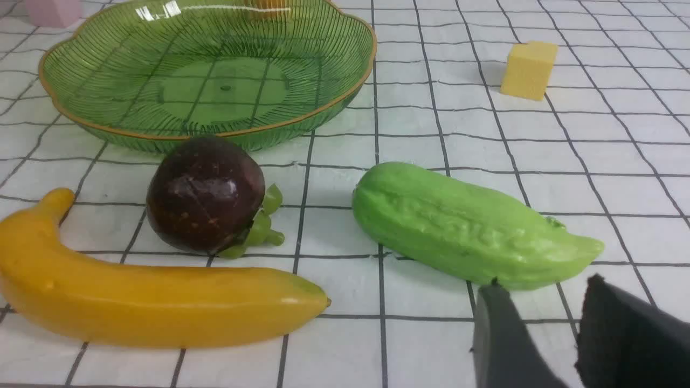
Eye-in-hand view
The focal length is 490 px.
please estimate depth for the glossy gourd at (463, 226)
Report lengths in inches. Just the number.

9.6

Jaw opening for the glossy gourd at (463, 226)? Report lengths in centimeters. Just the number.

5.0

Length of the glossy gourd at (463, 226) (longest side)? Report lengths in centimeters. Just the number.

12.3

